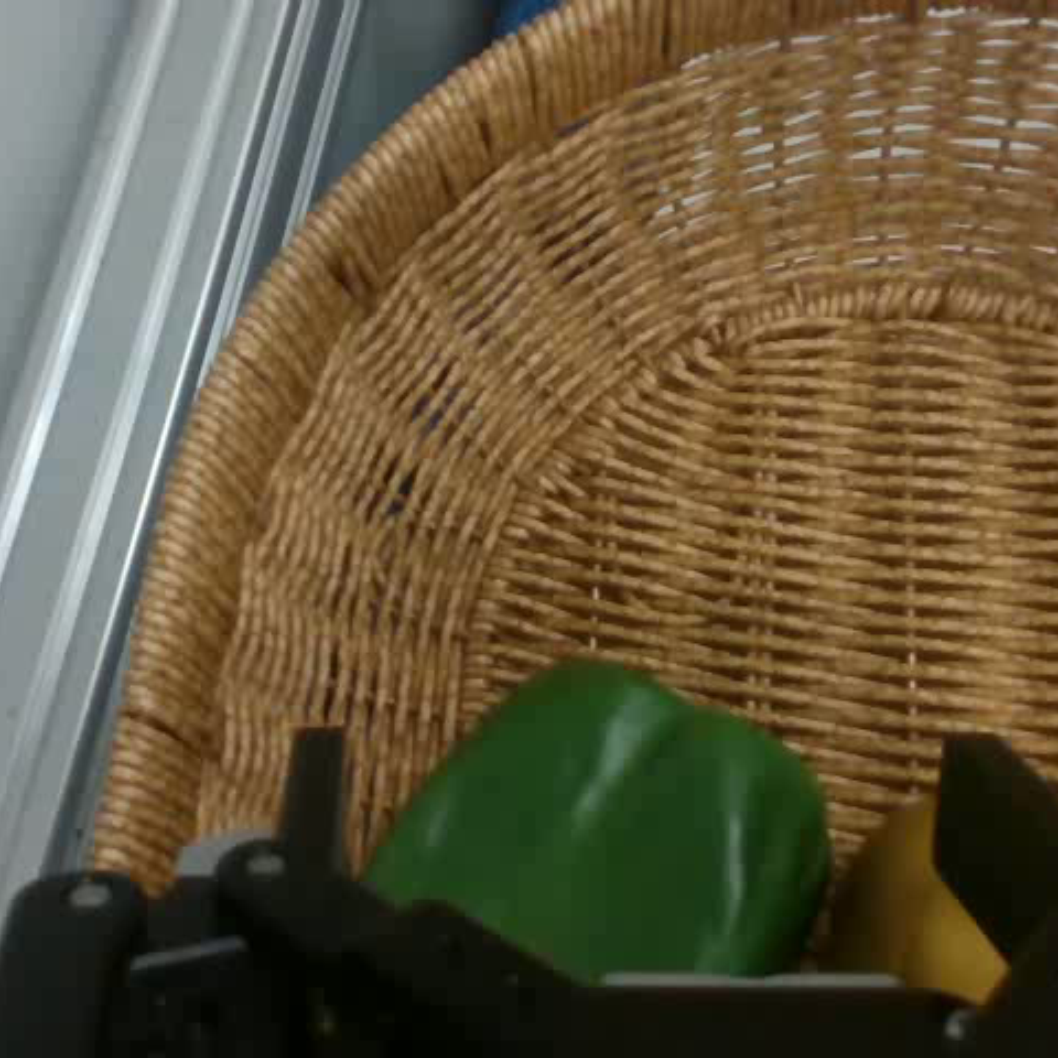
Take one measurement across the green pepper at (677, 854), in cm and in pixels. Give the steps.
True size ≈ 6.6 cm
Endpoints: (448, 760), (815, 911)
Size in pixels = sqrt((815 - 448)^2 + (911 - 760)^2) = 397 px
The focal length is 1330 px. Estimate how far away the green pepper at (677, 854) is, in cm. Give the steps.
Depth = focal length * true size / size in pixels = 1330 * 6.6 / 397 = 22.1 cm
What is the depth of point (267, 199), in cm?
46.5
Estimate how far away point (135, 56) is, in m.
0.486
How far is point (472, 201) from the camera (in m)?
0.277
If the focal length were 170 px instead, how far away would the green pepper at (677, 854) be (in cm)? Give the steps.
Depth = focal length * true size / size in pixels = 170 * 6.6 / 397 = 2.8 cm
